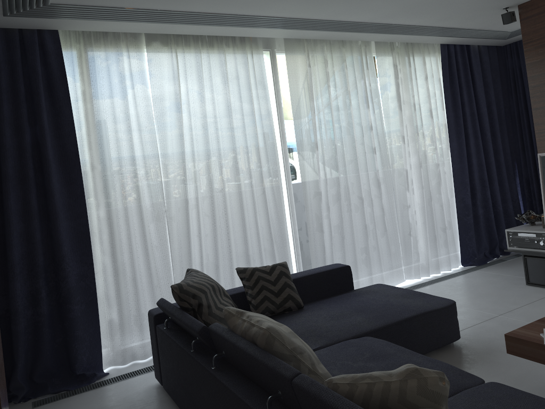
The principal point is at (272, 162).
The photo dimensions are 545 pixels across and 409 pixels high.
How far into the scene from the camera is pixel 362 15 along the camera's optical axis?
3.97 metres

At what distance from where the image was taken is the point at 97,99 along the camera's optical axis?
360 centimetres

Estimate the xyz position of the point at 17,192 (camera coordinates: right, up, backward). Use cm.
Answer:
(-177, -21, -327)

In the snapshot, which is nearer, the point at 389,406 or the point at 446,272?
the point at 389,406

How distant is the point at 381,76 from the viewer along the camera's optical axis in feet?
16.3

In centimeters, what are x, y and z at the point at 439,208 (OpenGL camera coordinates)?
(185, -51, -522)

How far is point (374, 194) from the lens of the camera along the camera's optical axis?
4822 millimetres

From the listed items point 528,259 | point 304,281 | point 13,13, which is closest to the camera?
point 13,13

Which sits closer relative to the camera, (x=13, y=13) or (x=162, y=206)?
(x=13, y=13)

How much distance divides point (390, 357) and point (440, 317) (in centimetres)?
90

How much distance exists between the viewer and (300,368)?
1979 mm

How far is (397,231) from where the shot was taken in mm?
4904

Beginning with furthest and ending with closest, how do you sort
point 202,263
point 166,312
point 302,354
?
point 202,263 > point 166,312 > point 302,354

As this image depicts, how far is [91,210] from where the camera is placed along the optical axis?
3.55 metres

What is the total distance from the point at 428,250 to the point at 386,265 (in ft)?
1.90

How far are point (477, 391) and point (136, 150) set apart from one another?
2.85 metres

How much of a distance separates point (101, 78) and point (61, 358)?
82.8 inches

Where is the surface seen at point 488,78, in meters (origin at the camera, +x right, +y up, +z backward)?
(2.64, 1.03, -5.74)

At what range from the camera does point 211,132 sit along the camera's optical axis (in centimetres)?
409

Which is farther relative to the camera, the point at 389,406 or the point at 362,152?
the point at 362,152

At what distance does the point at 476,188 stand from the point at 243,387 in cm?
436

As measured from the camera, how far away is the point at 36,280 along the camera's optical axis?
3.27 m

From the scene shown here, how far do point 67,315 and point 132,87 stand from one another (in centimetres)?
177
